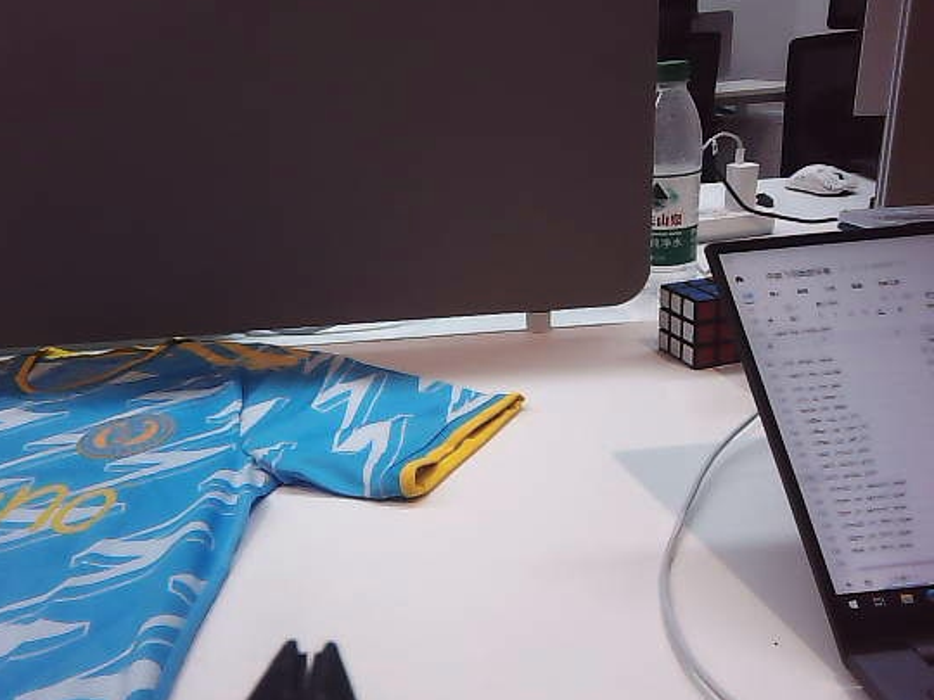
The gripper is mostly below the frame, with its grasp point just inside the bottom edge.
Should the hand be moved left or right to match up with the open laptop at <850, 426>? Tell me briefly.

For the open laptop at <850, 426>, it's right.

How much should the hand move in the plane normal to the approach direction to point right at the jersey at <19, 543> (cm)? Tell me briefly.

Shift 22.3 centimetres to the left and 26.1 centimetres down.

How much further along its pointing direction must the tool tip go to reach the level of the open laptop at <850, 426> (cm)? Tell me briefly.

About 24.2 centimetres along the axis.

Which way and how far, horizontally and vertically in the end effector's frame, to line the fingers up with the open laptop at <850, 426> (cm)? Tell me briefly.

Shift 21.7 centimetres to the right and 13.3 centimetres down.

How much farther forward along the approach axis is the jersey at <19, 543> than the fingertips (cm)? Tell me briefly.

28.9 centimetres.

